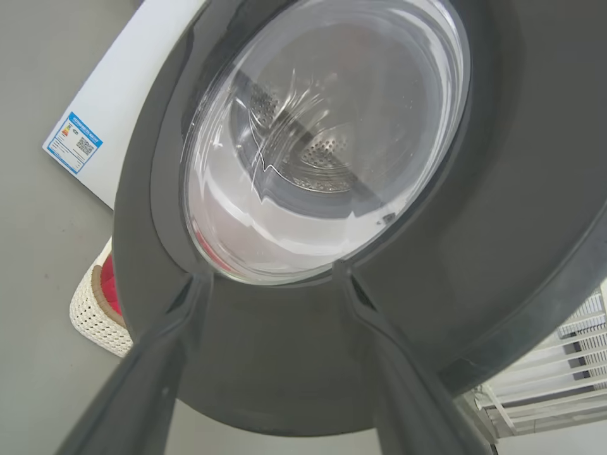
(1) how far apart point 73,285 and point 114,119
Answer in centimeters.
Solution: 32 centimeters.
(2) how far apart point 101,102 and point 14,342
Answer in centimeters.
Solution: 40 centimeters.
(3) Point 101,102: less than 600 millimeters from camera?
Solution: Yep.
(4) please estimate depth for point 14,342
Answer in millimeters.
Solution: 405 millimeters.
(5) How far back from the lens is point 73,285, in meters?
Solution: 0.52 meters.
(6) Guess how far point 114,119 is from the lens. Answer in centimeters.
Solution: 45 centimeters.
